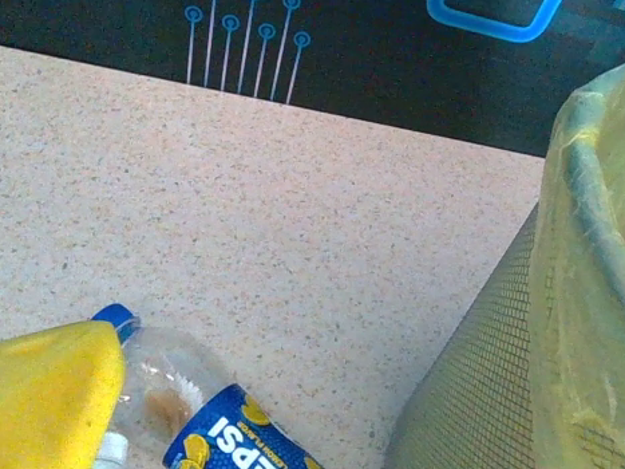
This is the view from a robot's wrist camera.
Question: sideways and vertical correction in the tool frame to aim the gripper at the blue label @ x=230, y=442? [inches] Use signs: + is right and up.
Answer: (-3.1, -7.6)

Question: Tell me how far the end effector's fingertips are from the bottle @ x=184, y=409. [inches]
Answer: 10.0

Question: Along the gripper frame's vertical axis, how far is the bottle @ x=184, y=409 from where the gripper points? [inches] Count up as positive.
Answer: -7.4

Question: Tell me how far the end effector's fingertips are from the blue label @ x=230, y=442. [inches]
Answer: 9.3

